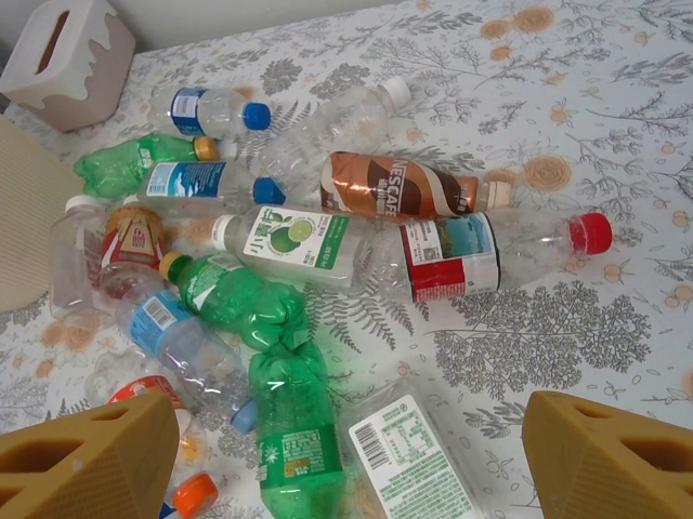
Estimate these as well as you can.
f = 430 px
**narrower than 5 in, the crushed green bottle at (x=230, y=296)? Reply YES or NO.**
YES

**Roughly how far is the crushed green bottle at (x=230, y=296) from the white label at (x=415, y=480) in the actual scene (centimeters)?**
20.0 cm

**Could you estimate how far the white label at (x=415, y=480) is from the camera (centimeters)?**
27.6 cm

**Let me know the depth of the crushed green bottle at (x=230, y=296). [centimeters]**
36.0 cm

